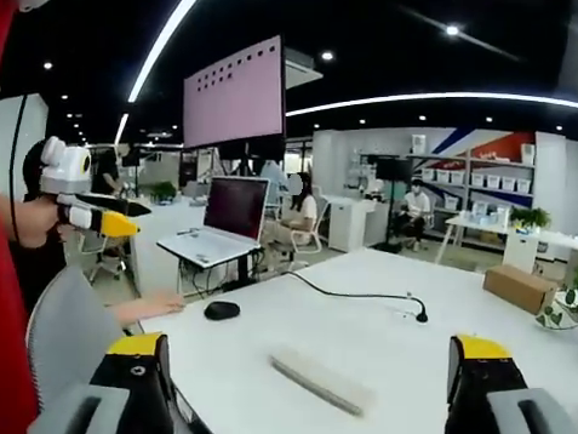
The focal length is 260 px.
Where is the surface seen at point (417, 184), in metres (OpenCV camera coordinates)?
(3.093, -0.799, 5.625)

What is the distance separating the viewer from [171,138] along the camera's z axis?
199.22 inches

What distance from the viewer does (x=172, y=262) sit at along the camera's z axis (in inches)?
84.05

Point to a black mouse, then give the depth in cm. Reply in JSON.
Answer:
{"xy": [222, 312], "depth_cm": 63.5}

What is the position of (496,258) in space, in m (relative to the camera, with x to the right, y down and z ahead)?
(3.618, 0.713, 3.373)

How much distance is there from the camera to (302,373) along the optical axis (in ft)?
1.39

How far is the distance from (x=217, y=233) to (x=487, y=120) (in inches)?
244.59

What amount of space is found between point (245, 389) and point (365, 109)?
6413 millimetres

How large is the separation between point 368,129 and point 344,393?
22.036ft

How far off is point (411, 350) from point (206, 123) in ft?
3.43

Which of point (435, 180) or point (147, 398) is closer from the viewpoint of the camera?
point (147, 398)

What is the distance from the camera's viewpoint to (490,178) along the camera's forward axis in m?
4.21

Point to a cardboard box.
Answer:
[522,287]

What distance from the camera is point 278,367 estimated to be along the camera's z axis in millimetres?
456

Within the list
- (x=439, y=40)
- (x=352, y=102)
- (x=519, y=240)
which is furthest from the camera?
(x=352, y=102)

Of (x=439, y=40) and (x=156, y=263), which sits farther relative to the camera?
(x=439, y=40)

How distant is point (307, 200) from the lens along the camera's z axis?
2.64 meters

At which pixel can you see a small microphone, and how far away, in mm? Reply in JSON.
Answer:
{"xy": [370, 296], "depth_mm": 767}

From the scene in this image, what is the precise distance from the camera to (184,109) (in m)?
1.06

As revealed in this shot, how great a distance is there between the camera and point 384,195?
470.0 cm
